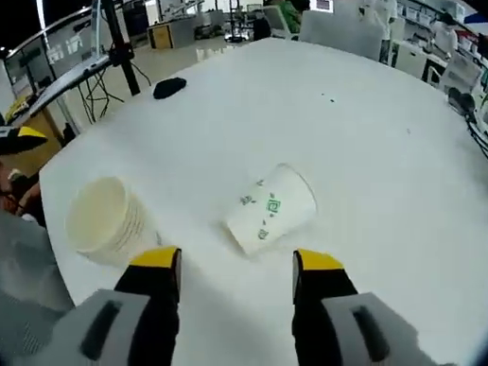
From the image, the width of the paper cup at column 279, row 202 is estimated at 5.7 centimetres.
